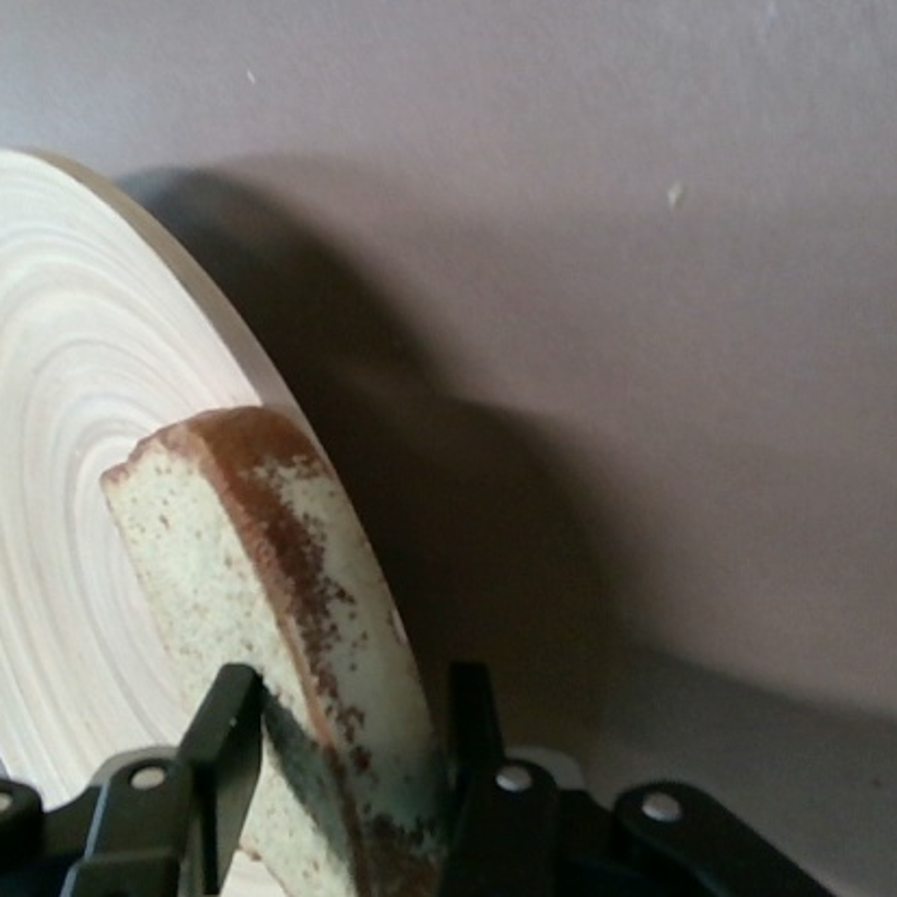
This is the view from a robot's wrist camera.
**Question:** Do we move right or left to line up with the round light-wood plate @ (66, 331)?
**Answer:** The answer is left.

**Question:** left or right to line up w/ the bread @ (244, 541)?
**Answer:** It's left for the bread @ (244, 541).

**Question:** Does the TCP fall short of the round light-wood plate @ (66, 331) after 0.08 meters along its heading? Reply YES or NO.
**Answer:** YES

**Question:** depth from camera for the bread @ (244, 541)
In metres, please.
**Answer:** Depth: 0.14 meters.

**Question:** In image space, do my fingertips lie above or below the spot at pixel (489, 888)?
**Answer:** The fingertips appear above the spot at pixel (489, 888) in the image.

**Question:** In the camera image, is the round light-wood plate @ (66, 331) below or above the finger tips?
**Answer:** In the camera image, the round light-wood plate @ (66, 331) is above the finger tips.

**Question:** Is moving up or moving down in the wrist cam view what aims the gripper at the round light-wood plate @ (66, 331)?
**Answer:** Move the hand up.

